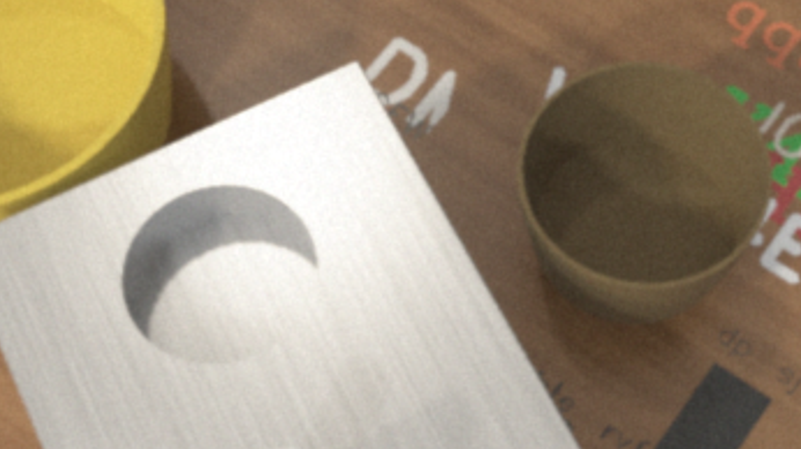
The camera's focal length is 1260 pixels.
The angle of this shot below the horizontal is 64 deg.
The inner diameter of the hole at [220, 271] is 0.04 metres.
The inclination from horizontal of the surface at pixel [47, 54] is 0 deg.
